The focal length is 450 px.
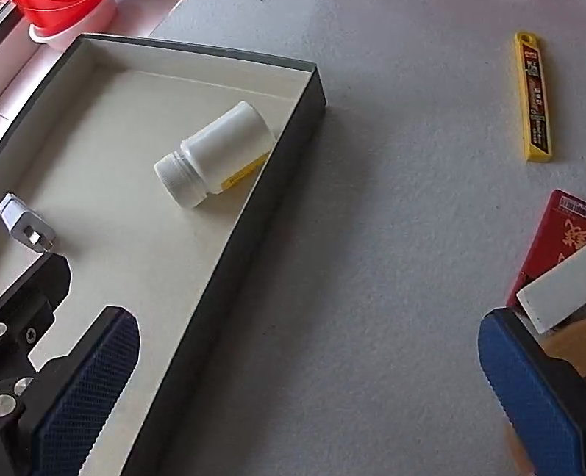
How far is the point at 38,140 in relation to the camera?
0.30 metres

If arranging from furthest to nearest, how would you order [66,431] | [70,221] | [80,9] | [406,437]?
1. [80,9]
2. [70,221]
3. [406,437]
4. [66,431]

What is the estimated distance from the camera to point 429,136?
0.24m

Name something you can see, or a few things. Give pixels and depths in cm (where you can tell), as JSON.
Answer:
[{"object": "yellow utility knife", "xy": [533, 95], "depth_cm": 22.9}, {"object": "pale blue plug adapter", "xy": [24, 224], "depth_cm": 24.1}, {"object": "shallow dark-rimmed tray", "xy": [207, 259]}, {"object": "white block", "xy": [568, 286], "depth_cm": 17.7}, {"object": "red packet", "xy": [565, 239], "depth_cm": 19.4}, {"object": "white pill bottle", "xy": [219, 154], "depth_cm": 22.3}]

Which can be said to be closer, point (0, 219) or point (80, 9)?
point (0, 219)

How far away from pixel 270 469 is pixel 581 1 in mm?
372

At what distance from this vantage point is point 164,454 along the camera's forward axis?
0.679 feet

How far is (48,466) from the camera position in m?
0.07

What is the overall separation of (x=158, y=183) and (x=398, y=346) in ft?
0.55

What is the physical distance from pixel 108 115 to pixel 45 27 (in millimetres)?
1166

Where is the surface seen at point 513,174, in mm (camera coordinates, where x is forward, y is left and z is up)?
(224, -120, 32)

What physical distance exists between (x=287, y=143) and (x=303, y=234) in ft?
0.16

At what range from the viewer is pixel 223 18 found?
0.32 meters

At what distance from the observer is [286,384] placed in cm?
21.1

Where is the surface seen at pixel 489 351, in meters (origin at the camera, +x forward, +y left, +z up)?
(0.108, -0.051, -0.031)

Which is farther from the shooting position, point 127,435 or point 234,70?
point 234,70

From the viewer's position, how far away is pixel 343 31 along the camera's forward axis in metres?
0.29

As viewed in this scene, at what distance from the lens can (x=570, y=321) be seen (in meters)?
0.18
